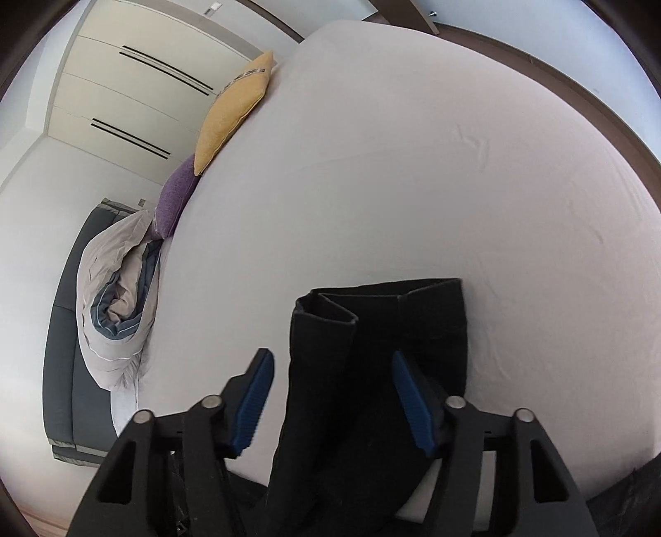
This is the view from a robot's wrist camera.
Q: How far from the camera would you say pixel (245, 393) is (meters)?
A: Roughly 0.079 meters
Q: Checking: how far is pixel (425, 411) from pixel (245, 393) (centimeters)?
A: Roughly 6.0 centimeters
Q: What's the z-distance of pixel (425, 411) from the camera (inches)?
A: Roughly 2.8 inches
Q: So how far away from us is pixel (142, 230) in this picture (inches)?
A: Roughly 37.3 inches
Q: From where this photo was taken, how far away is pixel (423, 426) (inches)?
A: Roughly 2.7 inches
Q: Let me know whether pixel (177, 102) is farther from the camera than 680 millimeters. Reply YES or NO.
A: YES
